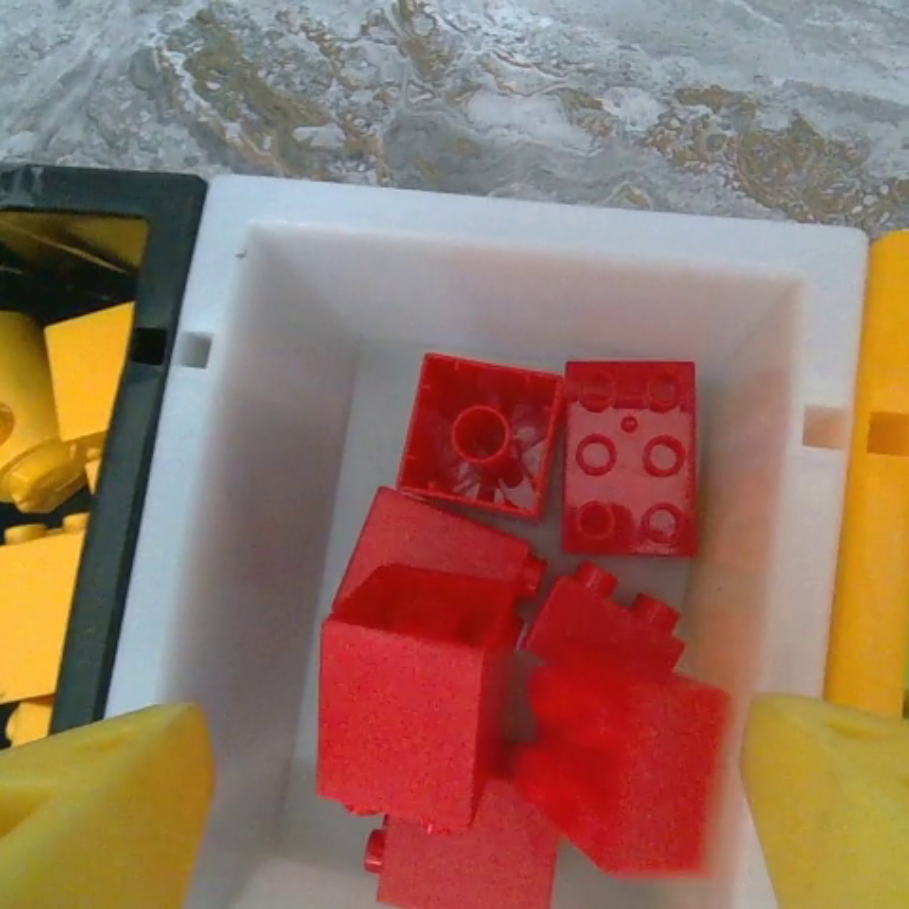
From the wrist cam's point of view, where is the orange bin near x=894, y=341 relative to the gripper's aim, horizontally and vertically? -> right: 6.8 centimeters; up: 3.8 centimeters
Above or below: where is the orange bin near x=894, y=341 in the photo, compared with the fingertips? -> above
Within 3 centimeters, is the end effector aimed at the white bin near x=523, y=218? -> no
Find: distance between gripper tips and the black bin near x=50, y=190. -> 13.3 centimeters
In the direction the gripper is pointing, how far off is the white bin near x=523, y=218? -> 6.8 centimeters
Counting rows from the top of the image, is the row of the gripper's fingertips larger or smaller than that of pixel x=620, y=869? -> smaller
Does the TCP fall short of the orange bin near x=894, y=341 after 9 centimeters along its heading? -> no
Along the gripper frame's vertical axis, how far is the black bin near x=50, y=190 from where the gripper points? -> up: 5.7 centimeters
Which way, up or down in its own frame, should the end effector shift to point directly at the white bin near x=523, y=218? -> up
